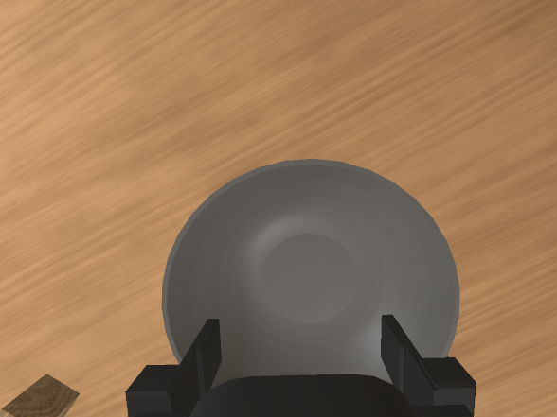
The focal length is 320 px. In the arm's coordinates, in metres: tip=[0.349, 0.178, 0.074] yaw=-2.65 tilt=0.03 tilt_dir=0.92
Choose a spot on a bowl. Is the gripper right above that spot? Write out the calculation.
Bowl: at (310, 272)
Going straight down, the gripper lands at: (303, 282)
Gap right in the image ≈ 0.005 m
Gap up in the image ≈ 0.007 m
Image right, in the arm's axes = (cos(yaw), sin(yaw)) = (cos(-2.65), sin(-2.65)) = (-0.882, -0.472)
Image up, in the arm's axes = (-sin(yaw), cos(yaw)) = (0.472, -0.882)
Move = gap right × image right + gap up × image up = 0.005 × (-0.882, -0.472) + 0.007 × (0.472, -0.882) = (-0.001, -0.009) m
Target = tip + move = (0.349, 0.178) + (-0.001, -0.009) = (0.348, 0.169) m
Distance to move = √((-0.001)² + (-0.009)²) = 0.009 m
Lined up (within 0.02 m)? 0.009 < 0.02, so yes
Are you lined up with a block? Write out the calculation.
Block: at (34, 416)
Going straight down, the gripper lands at: (303, 282)
Gap right in the image ≈ -0.189 m
Gap up in the image ≈ -0.087 m
Image right, in the arm's axes = (cos(yaw), sin(yaw)) = (cos(-2.65), sin(-2.65)) = (-0.882, -0.472)
Image up, in the arm's axes = (-sin(yaw), cos(yaw)) = (0.472, -0.882)
Move = gap right × image right + gap up × image up = -0.189 × (-0.882, -0.472) + (-0.087) × (0.472, -0.882) = (0.126, 0.166) m
Target = tip + move = (0.349, 0.178) + (0.126, 0.166) = (0.475, 0.344) m
Distance to move = √(0.126² + 0.166²) = 0.208 m
Lined up (within 0.02 m)? 0.208 ≥ 0.02, so no
